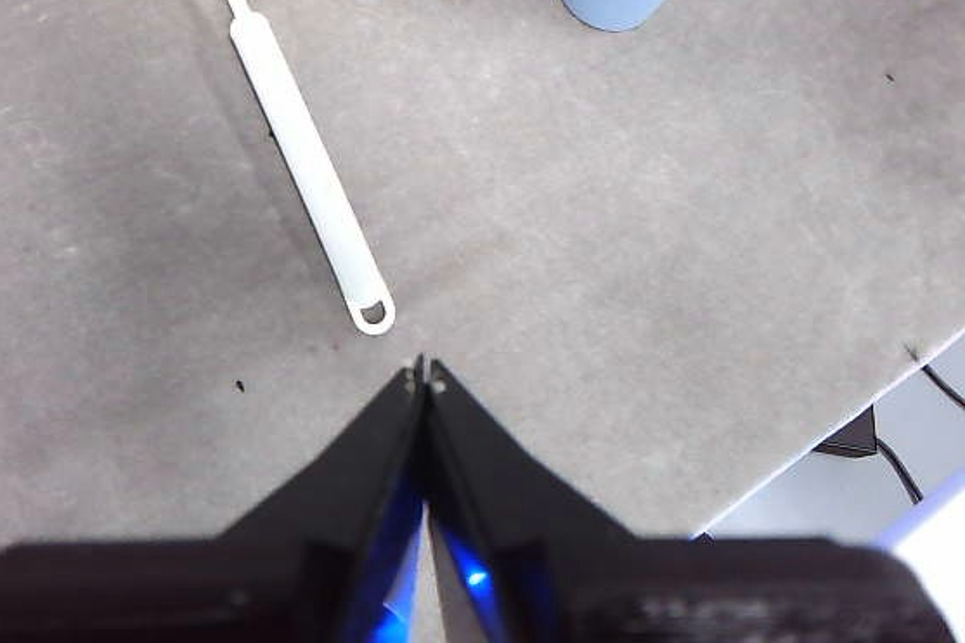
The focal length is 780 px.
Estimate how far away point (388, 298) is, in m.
0.353
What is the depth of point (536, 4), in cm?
43.4
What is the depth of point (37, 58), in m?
0.378
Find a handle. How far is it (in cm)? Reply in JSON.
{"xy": [362, 286], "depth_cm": 35.1}
